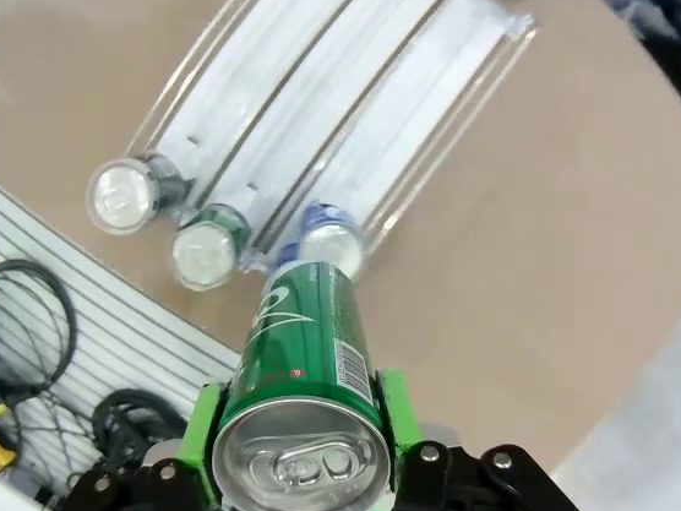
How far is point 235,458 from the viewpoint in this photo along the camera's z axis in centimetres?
10.8

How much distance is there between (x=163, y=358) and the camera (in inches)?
24.96

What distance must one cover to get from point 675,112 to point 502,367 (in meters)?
0.422

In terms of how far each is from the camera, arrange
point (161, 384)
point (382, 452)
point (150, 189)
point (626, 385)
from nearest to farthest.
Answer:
1. point (382, 452)
2. point (150, 189)
3. point (626, 385)
4. point (161, 384)

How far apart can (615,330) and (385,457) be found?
1.835ft

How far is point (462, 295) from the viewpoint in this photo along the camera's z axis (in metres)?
0.491

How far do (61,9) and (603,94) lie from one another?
62.4cm

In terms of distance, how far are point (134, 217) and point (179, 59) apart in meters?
0.200

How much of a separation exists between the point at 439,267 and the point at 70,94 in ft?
1.463

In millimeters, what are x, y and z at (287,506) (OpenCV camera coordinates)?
(-15, 72, 113)

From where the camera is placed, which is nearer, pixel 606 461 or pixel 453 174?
pixel 453 174

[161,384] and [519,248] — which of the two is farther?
[161,384]

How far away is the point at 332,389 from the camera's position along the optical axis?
10.9 cm

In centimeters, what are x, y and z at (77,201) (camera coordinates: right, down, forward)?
(-28.5, -6.2, 42.4)

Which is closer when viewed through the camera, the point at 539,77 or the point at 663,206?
the point at 539,77

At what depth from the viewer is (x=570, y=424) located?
1.844 ft

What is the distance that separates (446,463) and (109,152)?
446 millimetres

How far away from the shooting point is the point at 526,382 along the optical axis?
532 mm

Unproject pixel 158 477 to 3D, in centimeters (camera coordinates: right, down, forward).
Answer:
(-4.4, 5.2, 9.1)

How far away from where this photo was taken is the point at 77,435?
0.643 m

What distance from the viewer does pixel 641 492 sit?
1173 mm

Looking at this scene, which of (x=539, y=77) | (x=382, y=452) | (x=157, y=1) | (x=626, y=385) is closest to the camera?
(x=382, y=452)

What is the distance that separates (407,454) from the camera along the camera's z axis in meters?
0.098
